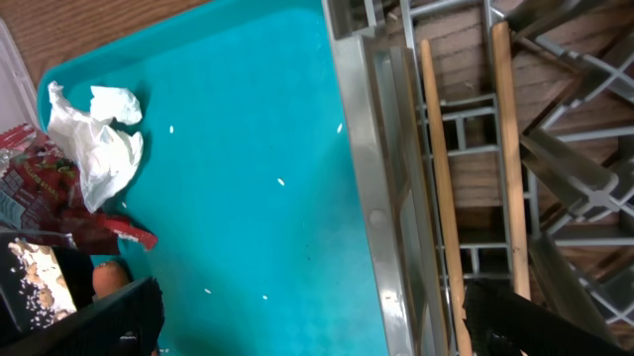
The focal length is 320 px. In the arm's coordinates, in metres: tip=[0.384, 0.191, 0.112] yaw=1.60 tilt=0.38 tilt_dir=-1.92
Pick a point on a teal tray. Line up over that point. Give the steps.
Teal tray: at (225, 69)
Going straight down, the gripper lands at: (381, 183)
Offset right in the image ≈ -0.109 m
Offset up in the image ≈ 0.068 m
Image right, in the arm's axes = (cos(yaw), sin(yaw)) = (cos(1.60), sin(1.60)) = (-0.029, 1.000)
Image up, in the arm's axes = (-sin(yaw), cos(yaw)) = (-1.000, -0.029)
Move = offset right × image right + offset up × image up = -0.109 × (-0.029, 1.000) + 0.068 × (-1.000, -0.029) = (-0.065, -0.111) m
Goal = tip + move = (0.384, 0.191) + (-0.065, -0.111) = (0.319, 0.080) m
Length of the move = √((-0.065)² + (-0.111)²) = 0.129 m
Lined up before the move (within 0.02 m)? 0.129 ≥ 0.02, so no
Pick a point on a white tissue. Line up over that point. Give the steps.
White tissue: at (102, 148)
Going straight down, the gripper lands at: (381, 183)
Offset right in the image ≈ -0.207 m
Offset up in the image ≈ 0.012 m
Image right, in the arm's axes = (cos(yaw), sin(yaw)) = (cos(1.60), sin(1.60)) = (-0.029, 1.000)
Image up, in the arm's axes = (-sin(yaw), cos(yaw)) = (-1.000, -0.029)
Move = offset right × image right + offset up × image up = -0.207 × (-0.029, 1.000) + 0.012 × (-1.000, -0.029) = (-0.006, -0.207) m
Goal = tip + move = (0.384, 0.191) + (-0.006, -0.207) = (0.378, -0.016) m
Length of the move = √((-0.006)² + (-0.207)²) = 0.207 m
Lined up before the move (within 0.02 m)? 0.207 ≥ 0.02, so no
